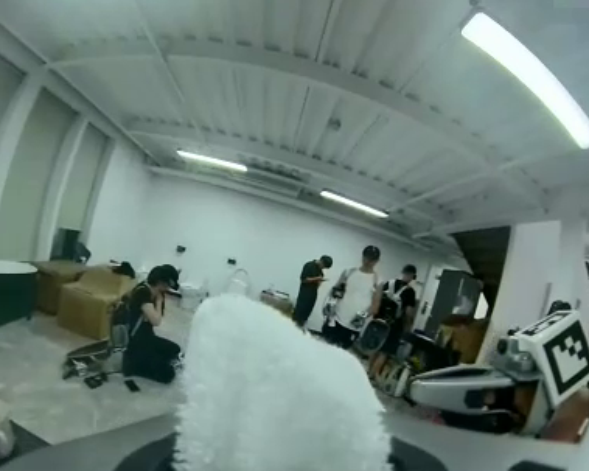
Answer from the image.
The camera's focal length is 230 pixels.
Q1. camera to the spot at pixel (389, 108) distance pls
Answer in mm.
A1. About 1821 mm.

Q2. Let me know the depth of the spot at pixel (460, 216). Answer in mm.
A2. About 3451 mm.

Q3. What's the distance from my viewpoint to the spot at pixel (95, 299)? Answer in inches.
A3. About 72.4 in.

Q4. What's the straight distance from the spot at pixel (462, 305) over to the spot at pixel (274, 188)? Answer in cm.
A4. About 381.1 cm.

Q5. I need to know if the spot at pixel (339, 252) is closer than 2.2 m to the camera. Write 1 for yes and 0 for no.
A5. 0

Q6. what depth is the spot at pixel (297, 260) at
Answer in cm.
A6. About 485.6 cm.

